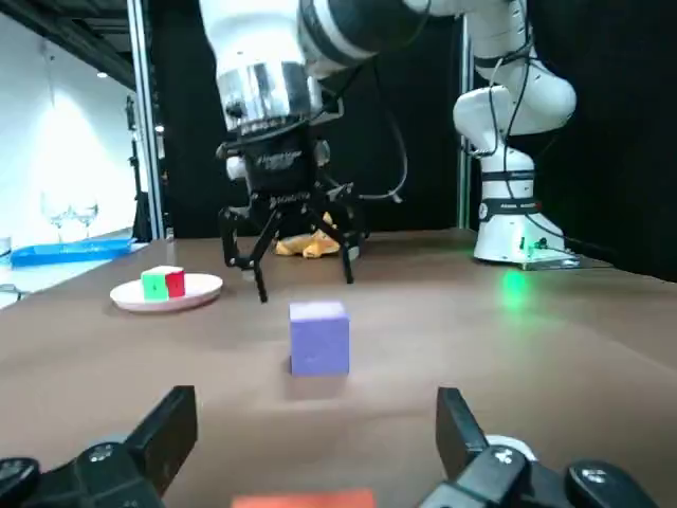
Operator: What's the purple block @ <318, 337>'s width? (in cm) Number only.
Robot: 6.0
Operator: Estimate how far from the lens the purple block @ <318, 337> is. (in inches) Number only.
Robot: 16.3
